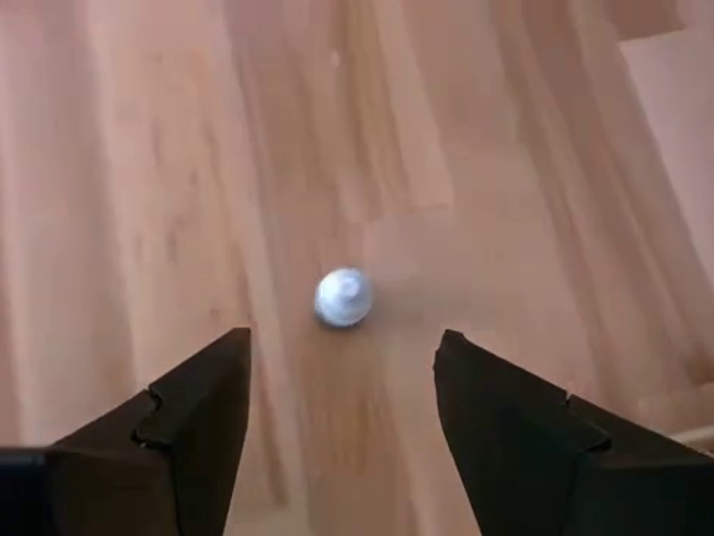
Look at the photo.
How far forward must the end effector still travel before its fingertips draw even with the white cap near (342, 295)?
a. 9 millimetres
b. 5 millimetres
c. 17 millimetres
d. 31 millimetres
d
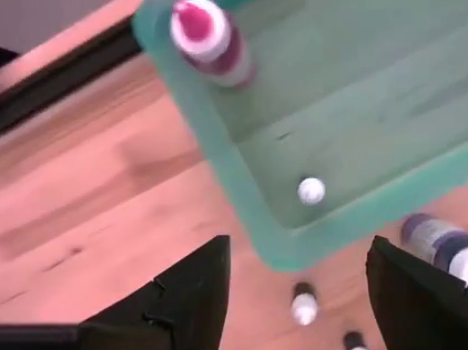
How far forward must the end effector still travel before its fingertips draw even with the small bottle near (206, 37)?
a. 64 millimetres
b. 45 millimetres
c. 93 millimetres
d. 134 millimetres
c
